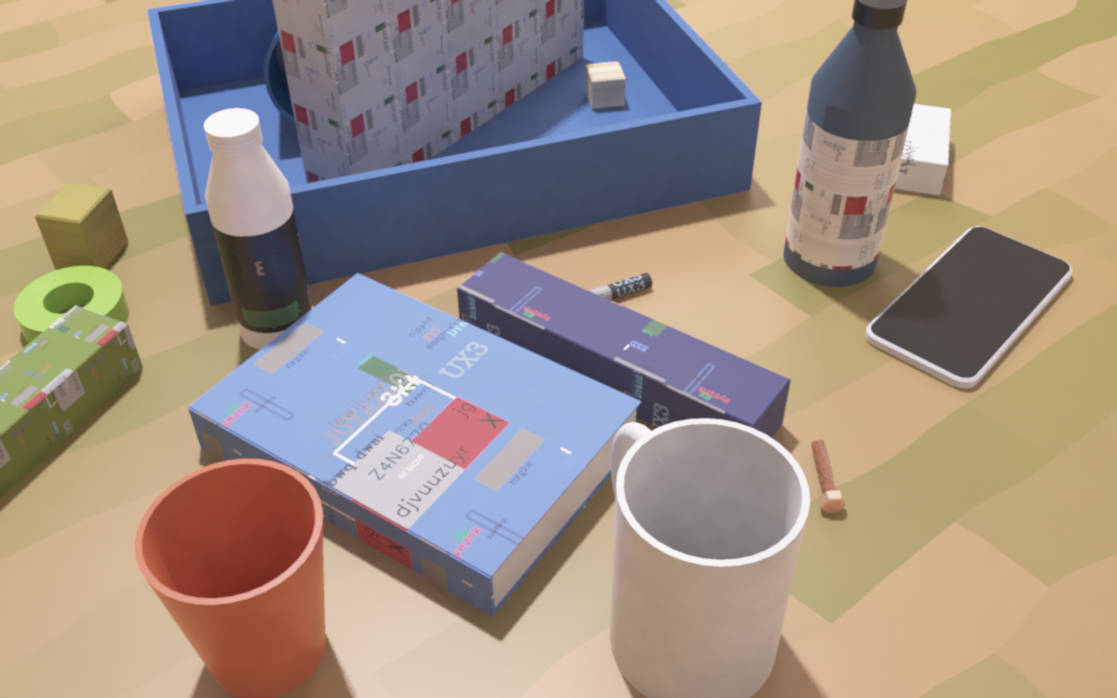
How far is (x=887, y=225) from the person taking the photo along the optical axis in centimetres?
82.0

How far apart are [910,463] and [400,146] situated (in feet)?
1.42

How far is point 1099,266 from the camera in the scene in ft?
2.57

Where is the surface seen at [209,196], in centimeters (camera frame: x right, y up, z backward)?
(-20.2, 8.8, -65.6)

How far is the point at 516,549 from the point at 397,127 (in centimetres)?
38.3

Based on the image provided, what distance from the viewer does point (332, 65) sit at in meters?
0.76

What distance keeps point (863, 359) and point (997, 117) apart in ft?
1.10

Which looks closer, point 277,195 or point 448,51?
point 277,195

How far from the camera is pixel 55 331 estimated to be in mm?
682

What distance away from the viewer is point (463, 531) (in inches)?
22.55

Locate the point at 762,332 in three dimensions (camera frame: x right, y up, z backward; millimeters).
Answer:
(132, 10, -734)

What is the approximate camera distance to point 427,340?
0.68 meters

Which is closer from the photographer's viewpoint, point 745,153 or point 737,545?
point 737,545

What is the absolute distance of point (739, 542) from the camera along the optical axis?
56.3 centimetres

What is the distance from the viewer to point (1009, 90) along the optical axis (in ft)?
3.15

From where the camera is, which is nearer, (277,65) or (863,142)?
(863,142)

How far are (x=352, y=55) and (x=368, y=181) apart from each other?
3.74 inches
